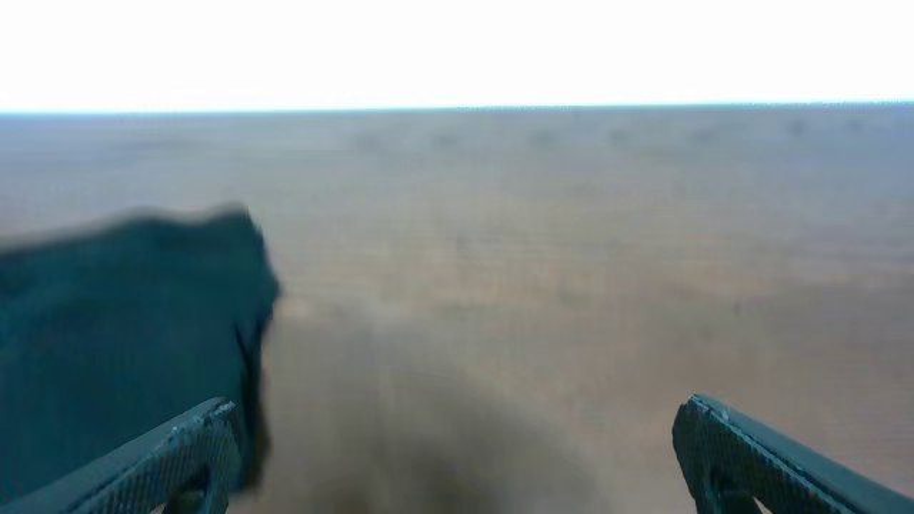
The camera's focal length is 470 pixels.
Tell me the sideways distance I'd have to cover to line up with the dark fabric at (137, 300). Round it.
left: 18 cm
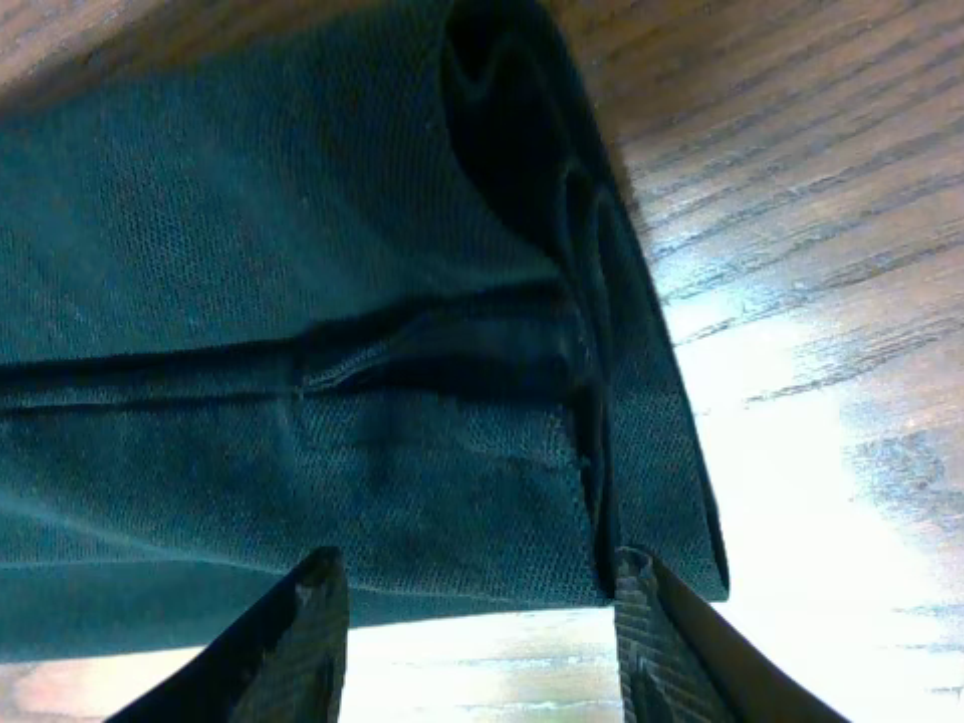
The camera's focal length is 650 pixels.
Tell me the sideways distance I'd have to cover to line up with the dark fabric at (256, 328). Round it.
left: 4 cm
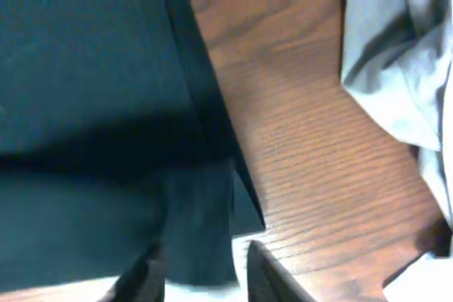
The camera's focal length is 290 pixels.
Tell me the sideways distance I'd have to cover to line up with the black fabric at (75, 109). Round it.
left: 9 cm
